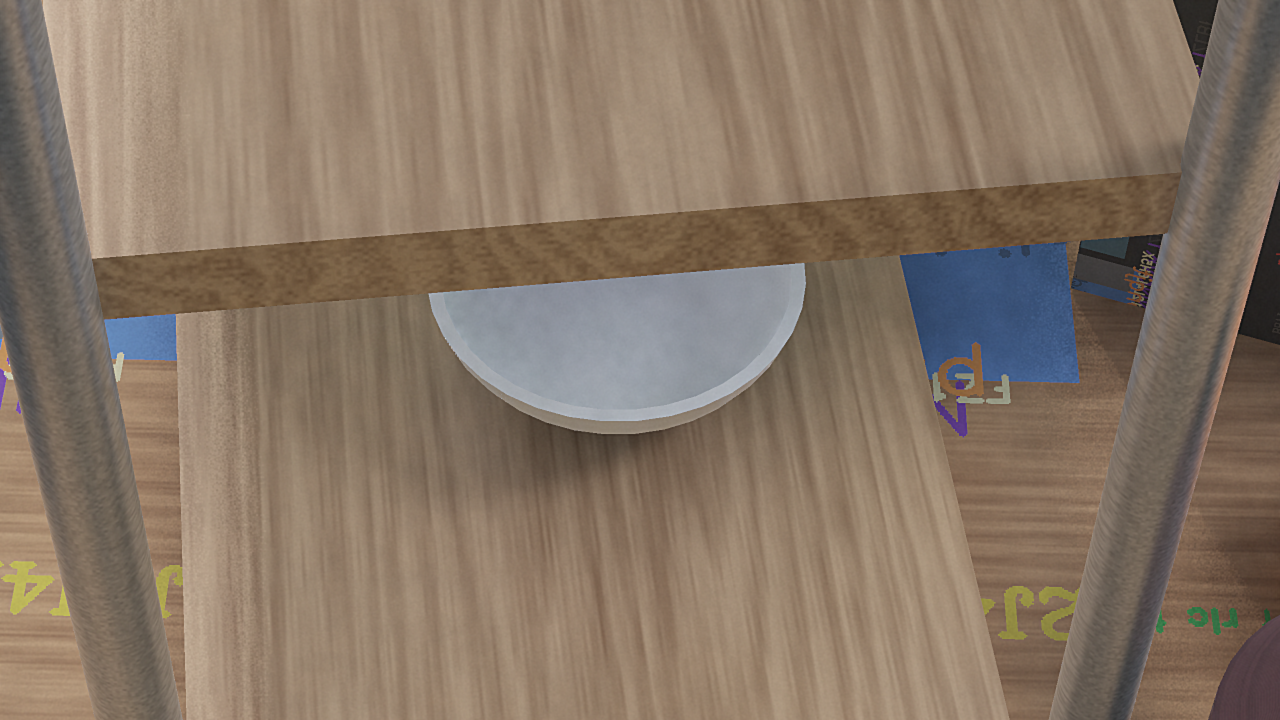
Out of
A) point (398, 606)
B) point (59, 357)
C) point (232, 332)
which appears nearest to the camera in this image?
point (59, 357)

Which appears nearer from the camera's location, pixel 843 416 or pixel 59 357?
pixel 59 357

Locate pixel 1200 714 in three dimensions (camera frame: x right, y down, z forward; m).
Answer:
(0.114, 0.072, 0.587)

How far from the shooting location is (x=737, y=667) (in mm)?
577

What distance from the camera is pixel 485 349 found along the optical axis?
61.5cm

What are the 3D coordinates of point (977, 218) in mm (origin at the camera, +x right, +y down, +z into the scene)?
(46, -19, 397)

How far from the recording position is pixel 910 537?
598mm

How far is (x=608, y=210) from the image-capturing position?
1.273ft

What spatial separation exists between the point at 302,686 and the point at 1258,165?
25.6 centimetres

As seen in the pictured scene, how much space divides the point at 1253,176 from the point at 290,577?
263 millimetres

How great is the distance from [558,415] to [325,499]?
0.177 ft

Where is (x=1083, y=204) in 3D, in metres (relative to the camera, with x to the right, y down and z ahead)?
(0.061, -0.021, 0.397)

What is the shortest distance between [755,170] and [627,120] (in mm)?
20

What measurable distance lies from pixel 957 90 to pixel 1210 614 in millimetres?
231

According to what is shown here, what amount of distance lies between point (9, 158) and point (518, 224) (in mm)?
69

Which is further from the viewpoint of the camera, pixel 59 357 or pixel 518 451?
pixel 518 451

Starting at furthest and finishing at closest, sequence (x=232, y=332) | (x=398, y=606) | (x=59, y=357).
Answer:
(x=232, y=332) → (x=398, y=606) → (x=59, y=357)

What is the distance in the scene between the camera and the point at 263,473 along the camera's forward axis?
606 millimetres

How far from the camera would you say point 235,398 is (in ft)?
2.029

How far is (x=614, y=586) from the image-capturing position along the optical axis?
589mm

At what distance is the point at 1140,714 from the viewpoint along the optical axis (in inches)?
23.09

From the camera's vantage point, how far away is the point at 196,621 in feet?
1.909

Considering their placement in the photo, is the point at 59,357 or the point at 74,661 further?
the point at 74,661
